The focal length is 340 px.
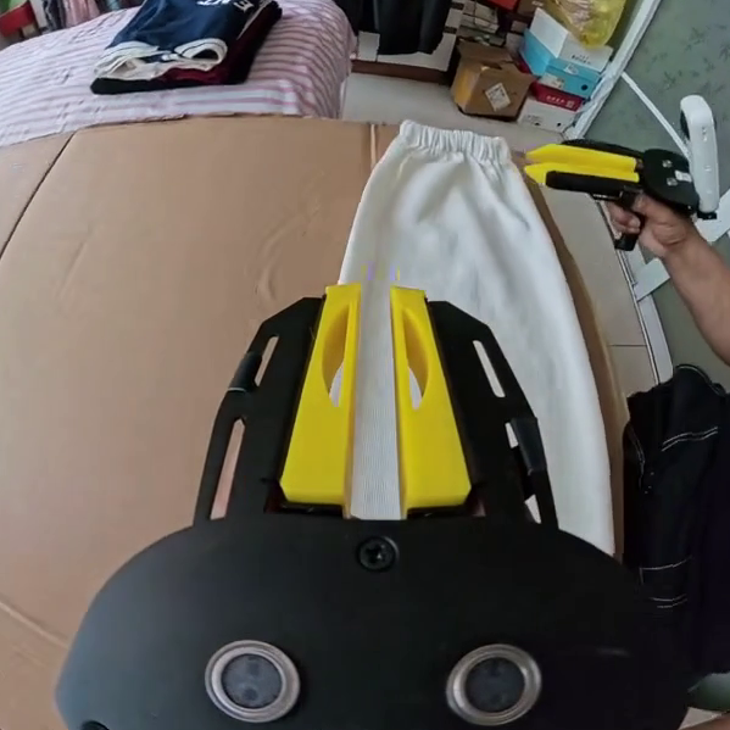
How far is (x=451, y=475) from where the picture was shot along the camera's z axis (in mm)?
71

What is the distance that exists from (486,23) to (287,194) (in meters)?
2.313

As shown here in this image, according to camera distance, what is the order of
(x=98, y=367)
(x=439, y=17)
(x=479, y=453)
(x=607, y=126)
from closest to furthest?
(x=479, y=453)
(x=98, y=367)
(x=439, y=17)
(x=607, y=126)

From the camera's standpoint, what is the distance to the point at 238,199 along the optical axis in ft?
1.296

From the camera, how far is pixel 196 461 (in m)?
0.304

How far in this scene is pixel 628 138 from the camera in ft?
4.108

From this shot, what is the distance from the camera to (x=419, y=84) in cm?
171.5

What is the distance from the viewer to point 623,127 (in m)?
1.264

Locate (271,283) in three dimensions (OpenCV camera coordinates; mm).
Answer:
(-105, -88, 365)

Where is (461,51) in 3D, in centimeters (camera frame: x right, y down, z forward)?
(58.9, -179.7, 140.5)

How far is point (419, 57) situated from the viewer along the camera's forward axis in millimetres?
1548

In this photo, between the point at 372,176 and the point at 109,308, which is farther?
the point at 372,176

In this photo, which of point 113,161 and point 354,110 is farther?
point 354,110

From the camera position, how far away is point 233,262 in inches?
14.48

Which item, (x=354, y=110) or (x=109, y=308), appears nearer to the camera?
(x=109, y=308)

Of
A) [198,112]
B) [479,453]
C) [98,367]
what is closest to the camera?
[479,453]

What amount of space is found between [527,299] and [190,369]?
37.9cm

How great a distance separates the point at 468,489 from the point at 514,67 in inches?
92.63

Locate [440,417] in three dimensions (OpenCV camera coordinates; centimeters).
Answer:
(1.8, 1.3, 8.2)

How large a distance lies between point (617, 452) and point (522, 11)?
2507mm

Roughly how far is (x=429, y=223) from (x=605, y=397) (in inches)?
12.09

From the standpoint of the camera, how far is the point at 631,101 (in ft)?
3.721

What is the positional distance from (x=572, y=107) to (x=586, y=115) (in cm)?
10.6
